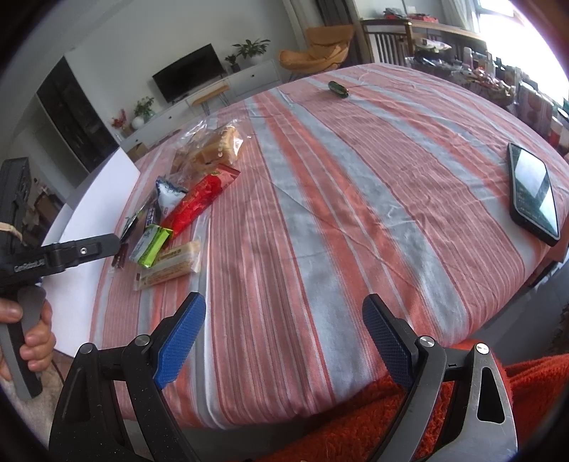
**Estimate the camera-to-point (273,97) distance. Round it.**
Looking through the camera, point (273,97) is about 48cm away.

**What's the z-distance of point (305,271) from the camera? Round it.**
In this image, the depth of point (305,271) is roughly 17cm.

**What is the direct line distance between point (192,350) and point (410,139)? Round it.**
Straight-line distance, point (192,350) to point (410,139): 33cm.

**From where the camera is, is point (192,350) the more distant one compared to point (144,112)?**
No.

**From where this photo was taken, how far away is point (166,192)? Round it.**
The estimated depth of point (166,192) from the camera is 27cm.

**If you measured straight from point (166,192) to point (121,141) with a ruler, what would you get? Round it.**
A string stretched from point (166,192) to point (121,141) would measure 314cm.

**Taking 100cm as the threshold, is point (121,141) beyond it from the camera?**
Yes.

